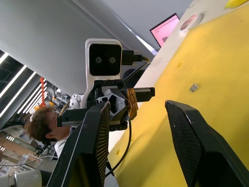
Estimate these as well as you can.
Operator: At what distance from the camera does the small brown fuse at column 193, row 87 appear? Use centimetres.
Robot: ~32.7 centimetres
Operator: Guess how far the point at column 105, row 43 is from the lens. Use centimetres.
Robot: ~19.2 centimetres
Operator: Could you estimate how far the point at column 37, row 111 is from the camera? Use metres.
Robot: ~0.907 metres
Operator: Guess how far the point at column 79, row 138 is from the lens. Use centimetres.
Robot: ~6.2 centimetres
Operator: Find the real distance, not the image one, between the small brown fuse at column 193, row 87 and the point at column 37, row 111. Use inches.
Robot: ~35.0 inches
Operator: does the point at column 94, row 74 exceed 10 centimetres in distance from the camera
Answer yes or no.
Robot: yes
